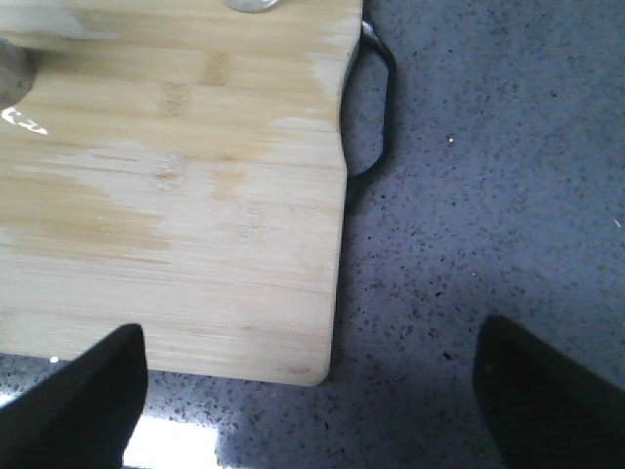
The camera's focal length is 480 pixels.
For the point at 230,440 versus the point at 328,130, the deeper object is the point at 328,130.
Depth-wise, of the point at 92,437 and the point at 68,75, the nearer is the point at 92,437.
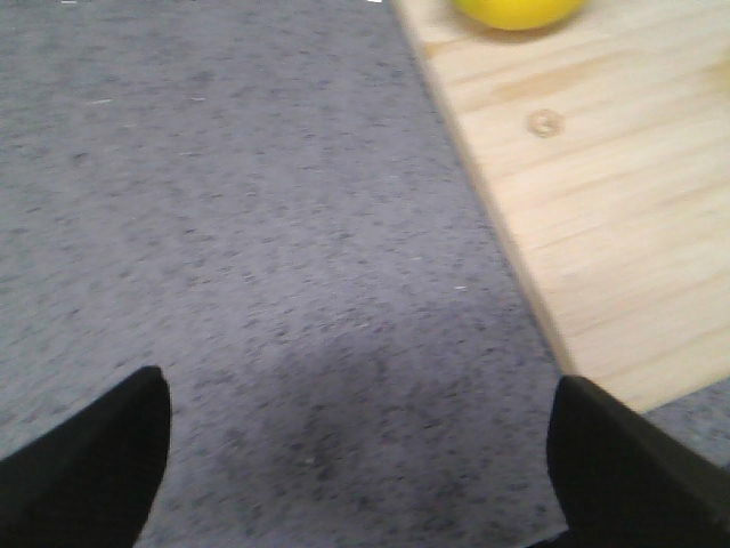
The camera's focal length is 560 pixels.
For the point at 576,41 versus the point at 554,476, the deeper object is the point at 576,41.
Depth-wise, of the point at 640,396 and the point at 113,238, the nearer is the point at 640,396.
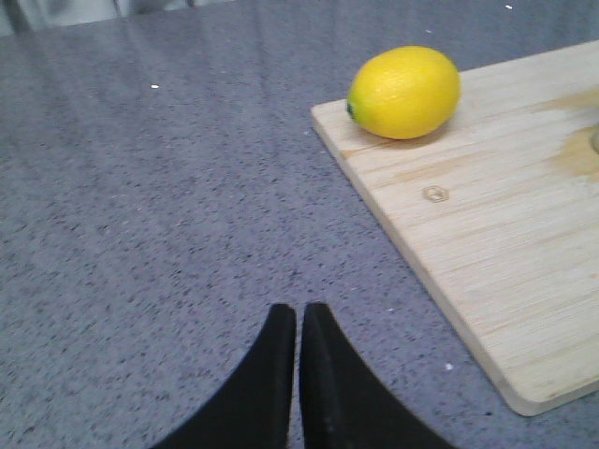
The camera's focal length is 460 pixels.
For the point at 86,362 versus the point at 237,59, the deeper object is the point at 237,59.
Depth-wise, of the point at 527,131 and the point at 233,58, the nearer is the point at 527,131.
